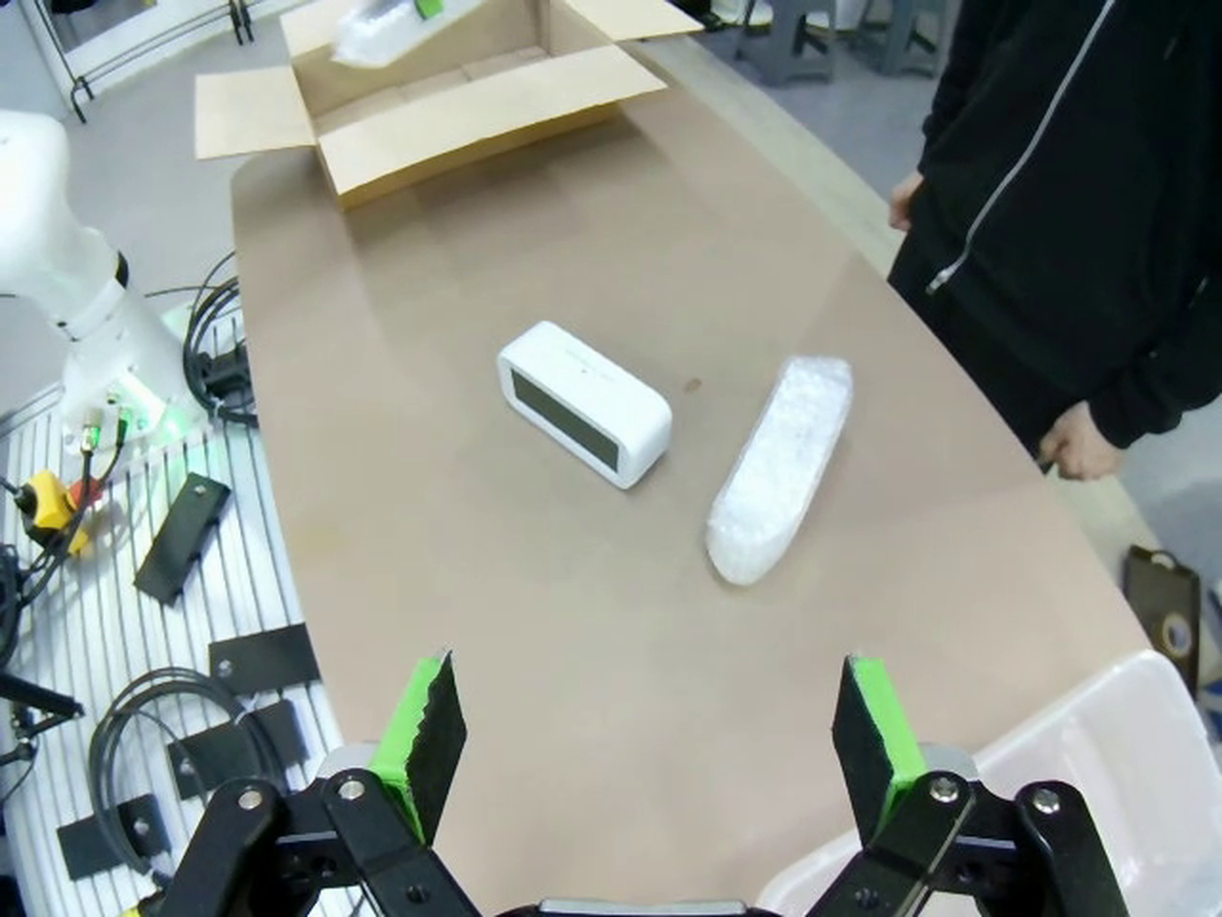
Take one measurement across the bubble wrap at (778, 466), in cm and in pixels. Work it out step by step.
True size ≈ 5.4 cm
Edge pixels: (743, 449), (816, 486)
Size in pixels = √((816 - 743)² + (486 - 449)²) = 82 px
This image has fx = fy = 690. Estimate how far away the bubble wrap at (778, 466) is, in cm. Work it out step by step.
Depth = focal length × true size / size in pixels = 690 × 5.4 / 82 = 45.4 cm
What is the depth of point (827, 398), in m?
0.469
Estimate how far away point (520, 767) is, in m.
0.426
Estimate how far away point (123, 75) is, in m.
2.908
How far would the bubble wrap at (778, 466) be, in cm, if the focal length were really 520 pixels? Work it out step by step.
Depth = focal length × true size / size in pixels = 520 × 5.4 / 82 = 34.2 cm
